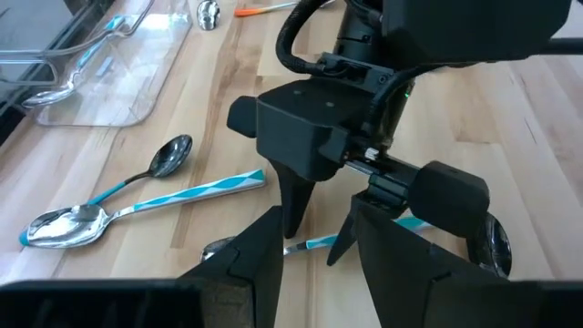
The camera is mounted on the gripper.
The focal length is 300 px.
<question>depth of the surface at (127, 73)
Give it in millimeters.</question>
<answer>386 mm</answer>
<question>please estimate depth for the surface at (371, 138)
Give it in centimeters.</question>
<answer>16.3 cm</answer>
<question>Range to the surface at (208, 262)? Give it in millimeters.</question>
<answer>64 mm</answer>
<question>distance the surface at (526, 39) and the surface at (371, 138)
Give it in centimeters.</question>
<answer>7.7 cm</answer>
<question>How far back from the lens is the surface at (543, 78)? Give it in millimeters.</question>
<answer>341 mm</answer>
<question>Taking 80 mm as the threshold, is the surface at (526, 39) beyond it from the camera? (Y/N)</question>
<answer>Y</answer>
